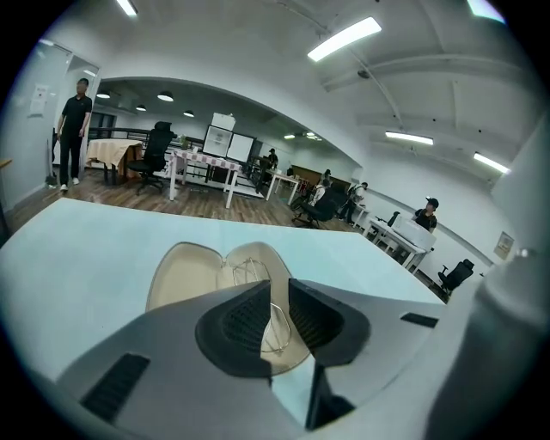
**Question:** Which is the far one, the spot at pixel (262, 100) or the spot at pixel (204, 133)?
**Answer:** The spot at pixel (204, 133)

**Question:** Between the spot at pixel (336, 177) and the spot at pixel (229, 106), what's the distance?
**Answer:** 5.63 m

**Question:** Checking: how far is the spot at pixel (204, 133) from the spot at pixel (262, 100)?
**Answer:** 3.77 m

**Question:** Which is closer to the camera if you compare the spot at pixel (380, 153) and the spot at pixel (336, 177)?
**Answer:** The spot at pixel (380, 153)

